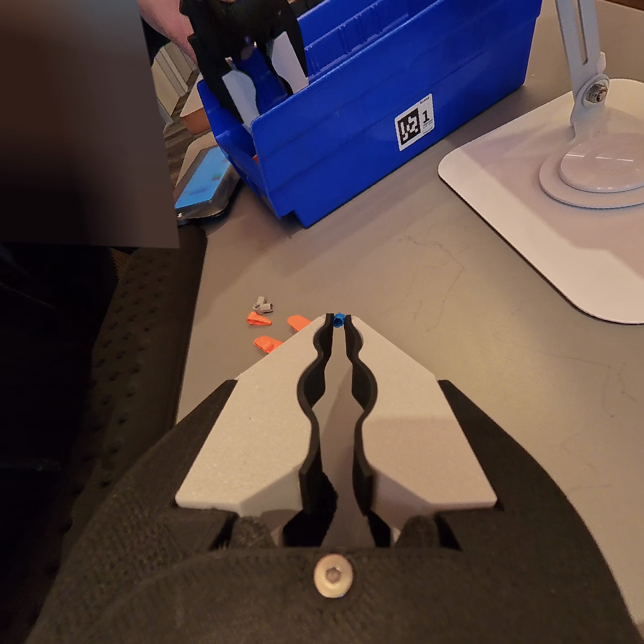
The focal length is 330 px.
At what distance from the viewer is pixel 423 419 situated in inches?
3.11

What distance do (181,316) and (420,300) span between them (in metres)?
0.21

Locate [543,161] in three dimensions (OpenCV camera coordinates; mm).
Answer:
(174, -122, 260)

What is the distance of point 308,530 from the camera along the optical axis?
16.4 cm

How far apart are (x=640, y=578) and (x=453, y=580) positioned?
0.433ft

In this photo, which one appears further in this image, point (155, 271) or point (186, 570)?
point (155, 271)

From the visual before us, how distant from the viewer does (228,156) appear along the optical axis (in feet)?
1.37

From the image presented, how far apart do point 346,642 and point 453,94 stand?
387 mm

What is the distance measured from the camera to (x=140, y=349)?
0.28 metres

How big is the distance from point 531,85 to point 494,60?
0.06m

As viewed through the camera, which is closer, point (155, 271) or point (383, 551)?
point (383, 551)

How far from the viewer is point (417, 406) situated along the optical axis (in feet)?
0.27

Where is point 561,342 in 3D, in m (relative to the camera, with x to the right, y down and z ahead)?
(0.133, 0.013, 0.174)

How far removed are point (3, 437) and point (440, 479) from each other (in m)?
0.27

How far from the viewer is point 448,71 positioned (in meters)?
0.30

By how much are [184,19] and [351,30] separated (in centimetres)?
20.0

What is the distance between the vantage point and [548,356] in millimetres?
172

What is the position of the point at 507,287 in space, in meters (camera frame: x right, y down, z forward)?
(0.120, -0.020, 0.208)

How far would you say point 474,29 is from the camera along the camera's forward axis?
0.931 feet

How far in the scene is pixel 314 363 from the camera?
0.331 feet
